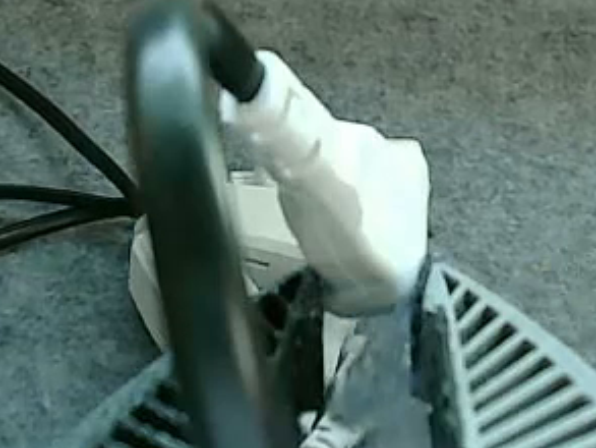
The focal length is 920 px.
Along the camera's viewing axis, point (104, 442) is 10 cm out.
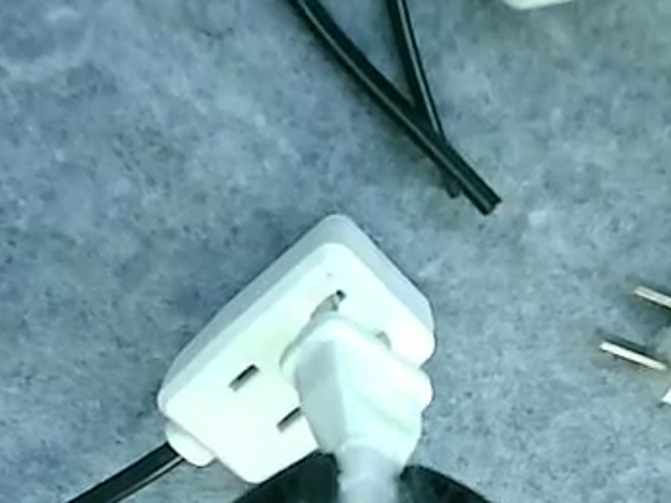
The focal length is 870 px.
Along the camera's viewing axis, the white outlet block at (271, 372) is 16 cm out.
